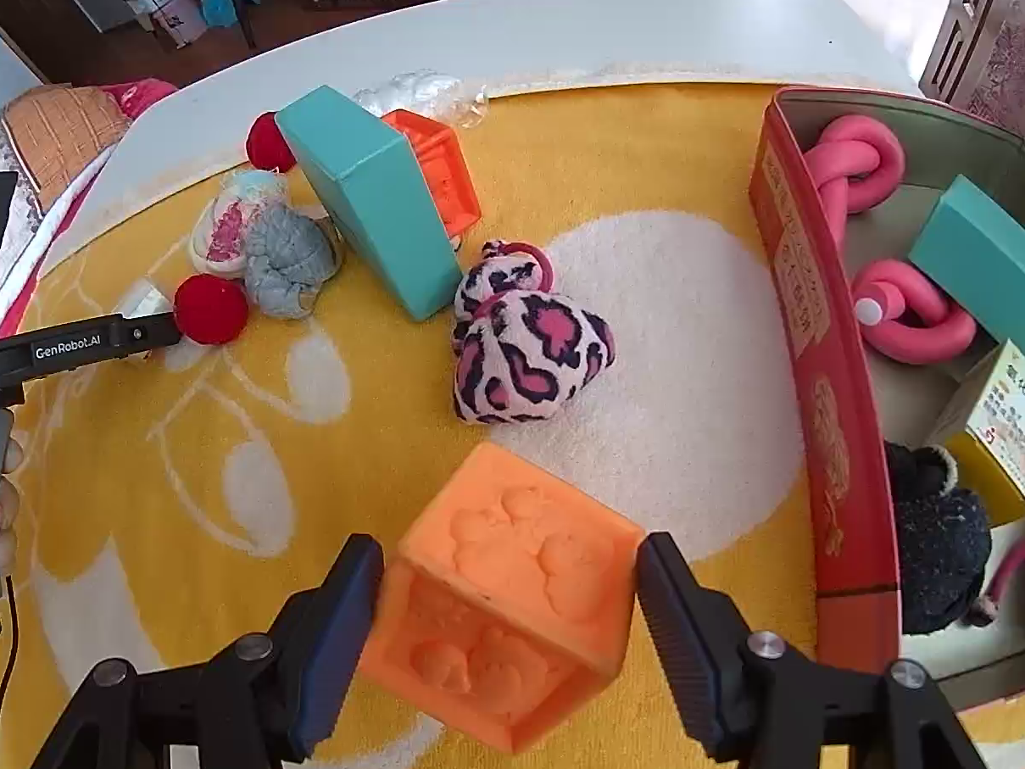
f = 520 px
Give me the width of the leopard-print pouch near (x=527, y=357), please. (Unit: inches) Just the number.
2.0
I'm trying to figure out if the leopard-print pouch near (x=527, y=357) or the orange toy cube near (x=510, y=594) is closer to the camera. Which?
orange toy cube
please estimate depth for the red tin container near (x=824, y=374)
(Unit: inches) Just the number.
6.1
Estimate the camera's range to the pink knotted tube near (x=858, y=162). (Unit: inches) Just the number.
6.9
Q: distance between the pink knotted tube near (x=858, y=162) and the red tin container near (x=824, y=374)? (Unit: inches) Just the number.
4.4
